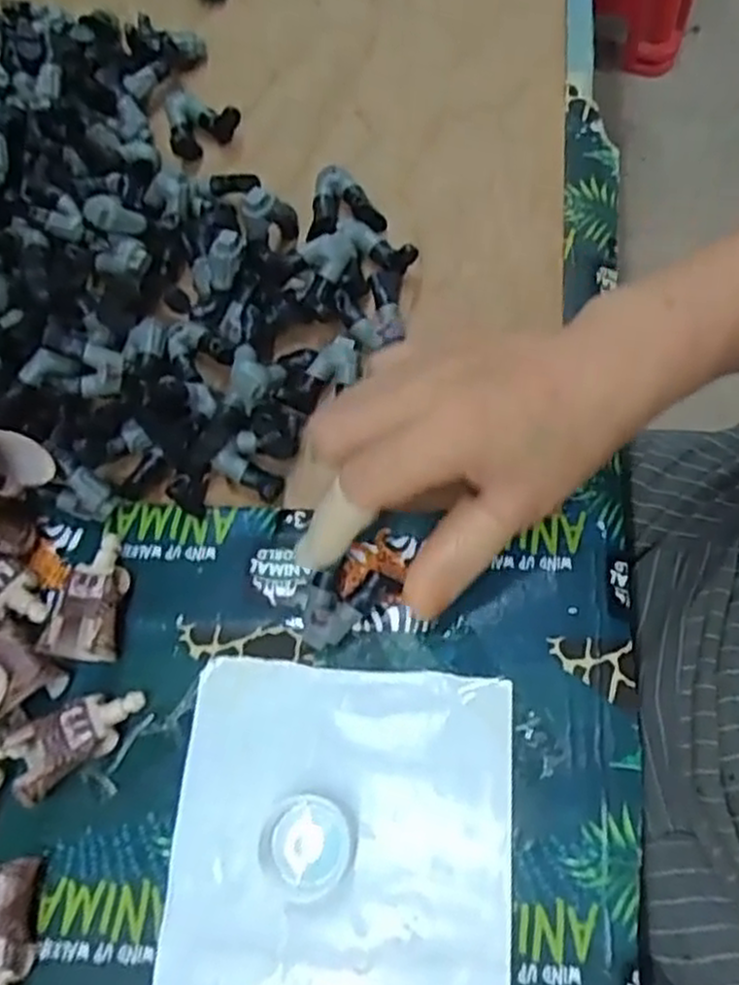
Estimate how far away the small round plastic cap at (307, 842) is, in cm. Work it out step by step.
Edge pixels: (307, 793), (307, 902)
Physical span: about 3.9 cm
Apparent span = 902 - 793 = 109 px
Focal length: about 770 px
Depth = focal length * physical span / apparent span = 770 * 3.9 / 109 = 27.6 cm
